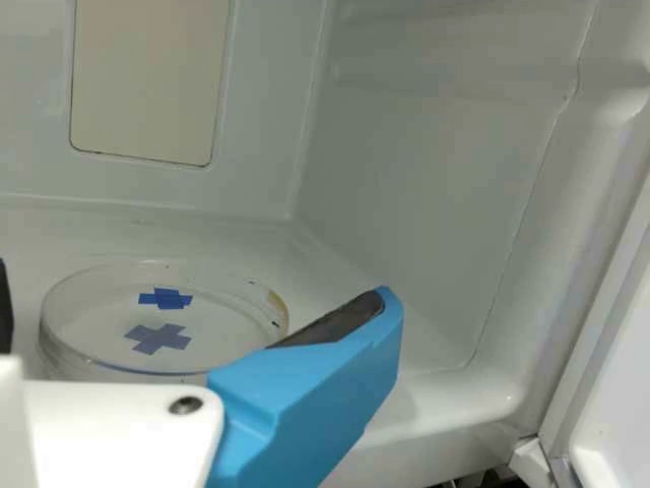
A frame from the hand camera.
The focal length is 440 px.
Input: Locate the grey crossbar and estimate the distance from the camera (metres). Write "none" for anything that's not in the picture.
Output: none
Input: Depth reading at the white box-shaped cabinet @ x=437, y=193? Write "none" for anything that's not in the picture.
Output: Depth: 0.259 meters.
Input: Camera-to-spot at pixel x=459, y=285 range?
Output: Somewhere near 0.240 meters.
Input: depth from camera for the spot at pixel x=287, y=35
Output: 0.367 meters.
